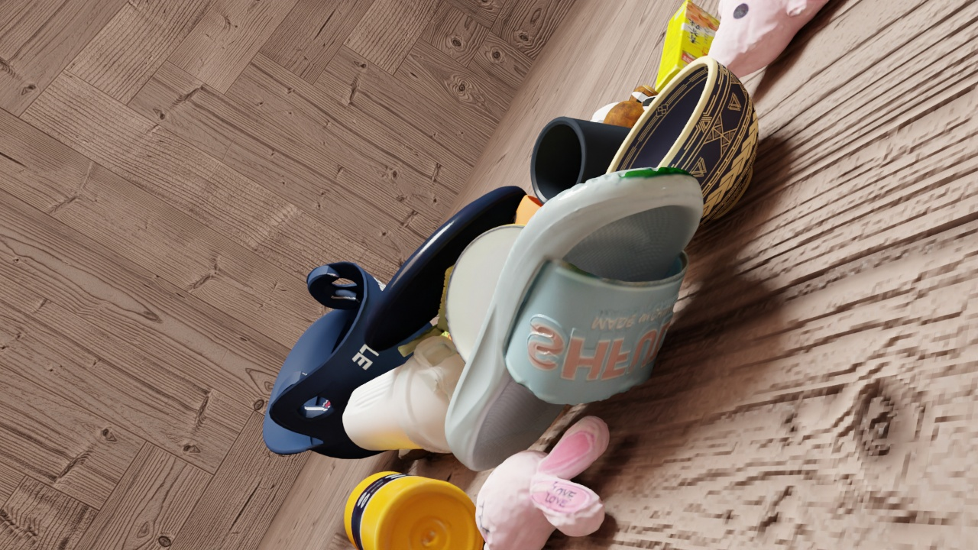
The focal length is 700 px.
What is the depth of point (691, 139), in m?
0.394
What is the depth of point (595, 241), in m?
0.351
